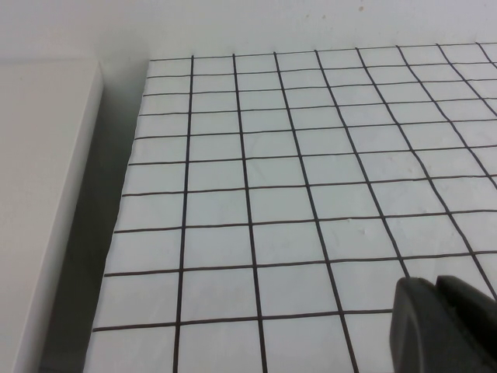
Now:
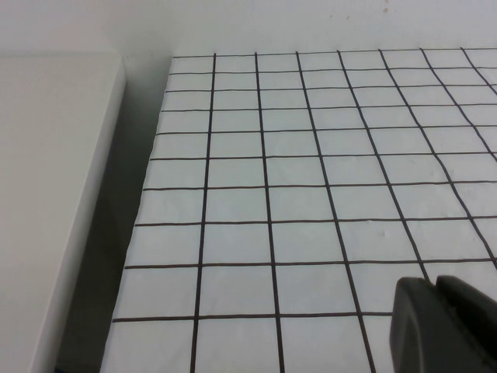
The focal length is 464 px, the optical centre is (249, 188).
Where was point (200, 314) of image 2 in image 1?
[182, 320]
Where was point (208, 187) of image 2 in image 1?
[188, 191]
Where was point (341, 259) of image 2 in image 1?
[322, 258]
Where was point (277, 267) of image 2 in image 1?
[259, 269]
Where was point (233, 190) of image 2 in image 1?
[213, 193]
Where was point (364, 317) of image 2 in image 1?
[346, 316]
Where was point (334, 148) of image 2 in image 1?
[313, 148]
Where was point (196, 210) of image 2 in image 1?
[176, 215]
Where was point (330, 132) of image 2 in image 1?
[309, 132]
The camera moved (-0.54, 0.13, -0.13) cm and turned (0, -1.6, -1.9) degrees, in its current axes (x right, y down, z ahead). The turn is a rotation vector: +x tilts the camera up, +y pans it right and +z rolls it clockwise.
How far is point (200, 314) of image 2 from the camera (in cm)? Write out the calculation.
In image 1: (182, 320)
Lens distortion: small
Corrected for the turn = (182, 320) rotated by (0, 1.6, 1.9) degrees = (191, 317)
Parallax in x = 191 - 200 = -9 px, too small to triangulate
Depth by eye: about 29.2 cm
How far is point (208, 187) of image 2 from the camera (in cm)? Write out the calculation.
In image 1: (188, 191)
Lens distortion: small
Corrected for the turn = (188, 191) rotated by (0, 1.6, 1.9) degrees = (201, 189)
Parallax in x = 201 - 208 = -7 px, too small to triangulate
Depth by eye: about 38.8 cm
